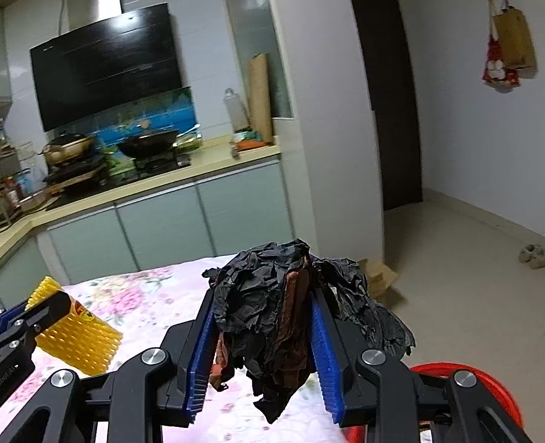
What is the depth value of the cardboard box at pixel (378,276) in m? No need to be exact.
about 1.2 m
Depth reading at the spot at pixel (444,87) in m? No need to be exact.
about 1.8 m
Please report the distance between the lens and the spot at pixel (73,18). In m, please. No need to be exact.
about 1.2 m
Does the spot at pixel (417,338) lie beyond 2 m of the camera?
no
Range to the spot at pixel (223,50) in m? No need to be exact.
about 1.6 m
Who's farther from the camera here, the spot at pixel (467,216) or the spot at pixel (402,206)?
the spot at pixel (402,206)
